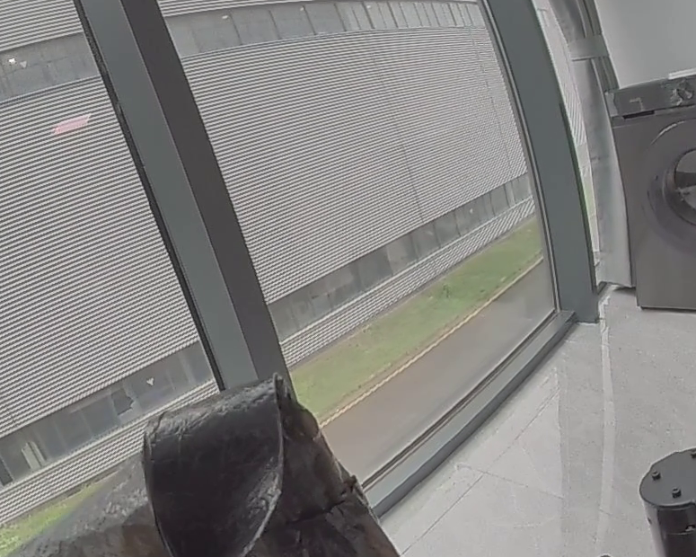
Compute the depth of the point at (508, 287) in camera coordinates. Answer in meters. 1.681 meters or so.
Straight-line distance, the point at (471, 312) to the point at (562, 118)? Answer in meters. 0.830 meters or so.
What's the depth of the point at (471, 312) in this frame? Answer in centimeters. About 150.2 centimeters from the camera.
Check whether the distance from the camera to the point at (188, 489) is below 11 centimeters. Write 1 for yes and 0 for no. 1
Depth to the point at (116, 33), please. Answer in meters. 0.692 meters or so.
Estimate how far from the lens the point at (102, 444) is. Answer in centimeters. It's 72.0 centimeters away.
